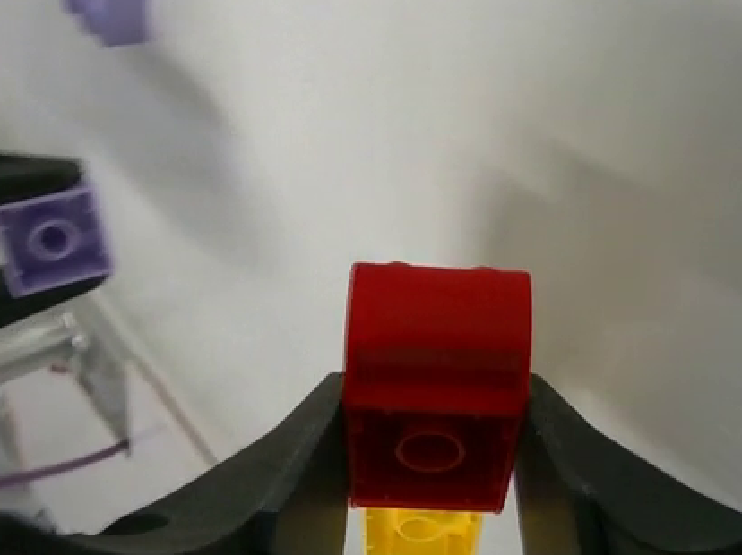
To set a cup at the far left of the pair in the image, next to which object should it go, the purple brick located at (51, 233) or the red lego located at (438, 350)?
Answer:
The purple brick
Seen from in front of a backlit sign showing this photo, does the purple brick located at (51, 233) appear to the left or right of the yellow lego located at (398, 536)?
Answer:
Left
